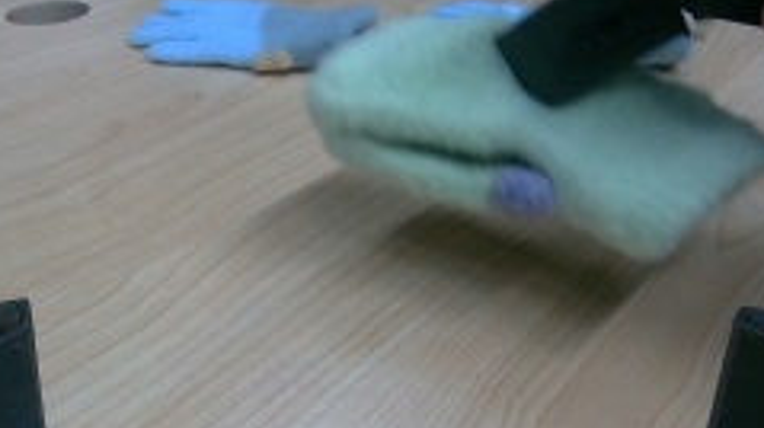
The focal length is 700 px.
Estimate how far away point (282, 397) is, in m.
0.173
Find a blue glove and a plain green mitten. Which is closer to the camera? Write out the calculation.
Blue glove: at (247, 33), depth ≈ 35.4 cm
Plain green mitten: at (429, 122), depth ≈ 18.1 cm
Comparison: 18.1 < 35.4
Closer to the camera: plain green mitten
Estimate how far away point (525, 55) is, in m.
0.175
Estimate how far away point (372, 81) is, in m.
0.188
